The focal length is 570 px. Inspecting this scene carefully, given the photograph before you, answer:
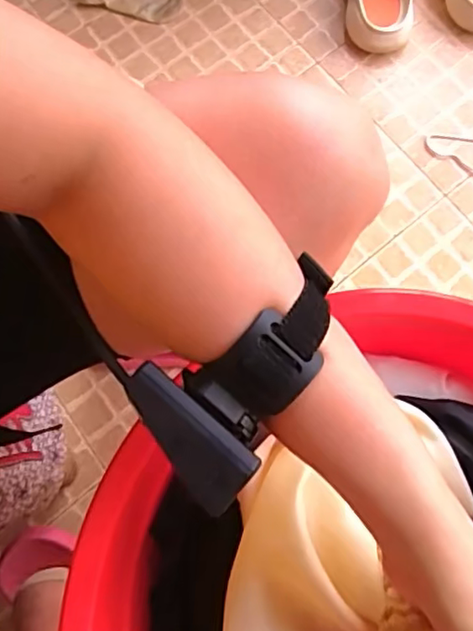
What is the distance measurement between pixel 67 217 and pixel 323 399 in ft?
0.47

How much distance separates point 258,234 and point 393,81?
0.72 m

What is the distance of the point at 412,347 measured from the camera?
445 mm

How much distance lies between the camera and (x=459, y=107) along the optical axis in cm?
84.0

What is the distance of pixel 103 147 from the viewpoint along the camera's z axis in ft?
0.78

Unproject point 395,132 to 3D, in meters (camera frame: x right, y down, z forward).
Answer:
(0.250, -0.287, 0.843)

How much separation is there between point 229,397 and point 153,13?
867 mm

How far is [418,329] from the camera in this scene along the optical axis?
404mm

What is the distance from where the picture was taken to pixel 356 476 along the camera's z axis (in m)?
0.27

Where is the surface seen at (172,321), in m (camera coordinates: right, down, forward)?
(-0.028, 0.001, 0.275)

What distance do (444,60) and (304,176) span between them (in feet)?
2.38

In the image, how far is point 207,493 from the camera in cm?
27.3

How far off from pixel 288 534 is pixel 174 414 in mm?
131

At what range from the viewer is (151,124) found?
256 mm

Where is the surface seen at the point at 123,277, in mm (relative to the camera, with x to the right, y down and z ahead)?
(-52, -20, 281)

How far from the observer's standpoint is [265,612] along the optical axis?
370 millimetres

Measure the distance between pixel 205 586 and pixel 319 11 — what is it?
85.1 centimetres

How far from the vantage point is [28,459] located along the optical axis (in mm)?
646
